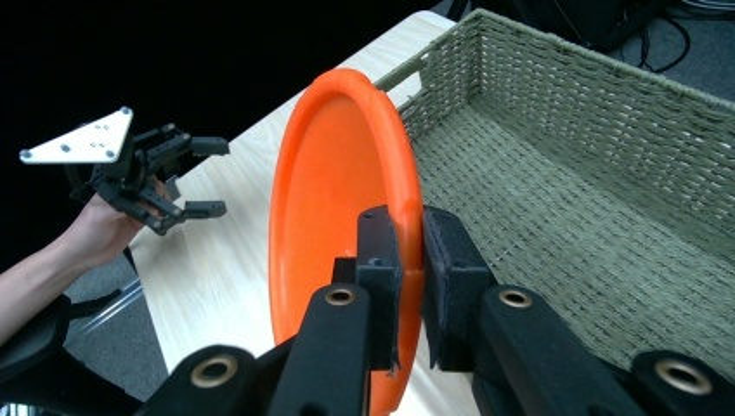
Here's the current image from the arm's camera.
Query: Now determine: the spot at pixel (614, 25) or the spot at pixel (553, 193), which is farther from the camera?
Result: the spot at pixel (614, 25)
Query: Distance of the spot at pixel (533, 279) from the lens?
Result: roughly 13.9 inches
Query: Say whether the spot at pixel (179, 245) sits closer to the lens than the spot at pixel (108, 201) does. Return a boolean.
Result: false
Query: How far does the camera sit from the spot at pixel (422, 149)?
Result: roughly 18.6 inches
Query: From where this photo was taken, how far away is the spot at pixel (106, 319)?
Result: roughly 56.0 inches
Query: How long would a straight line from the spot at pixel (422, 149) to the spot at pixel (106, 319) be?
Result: roughly 59.4 inches
